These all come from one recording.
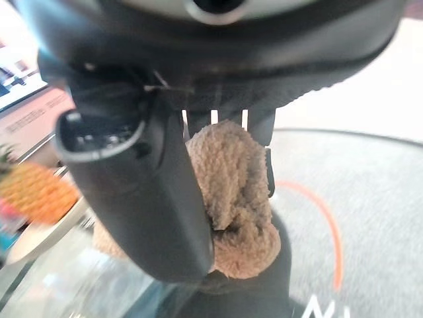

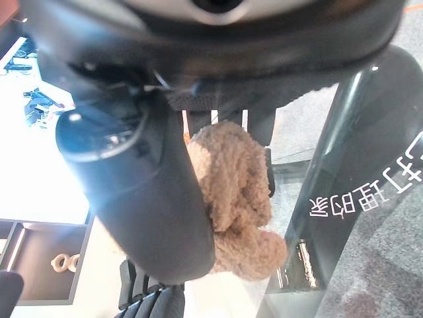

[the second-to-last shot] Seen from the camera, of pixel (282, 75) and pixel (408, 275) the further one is pixel (408, 275).
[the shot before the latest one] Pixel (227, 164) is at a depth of 0.077 meters.
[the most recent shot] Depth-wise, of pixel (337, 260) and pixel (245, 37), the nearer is pixel (245, 37).
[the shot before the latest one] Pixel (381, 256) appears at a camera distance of 0.140 meters.
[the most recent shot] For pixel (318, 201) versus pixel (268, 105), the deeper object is pixel (318, 201).
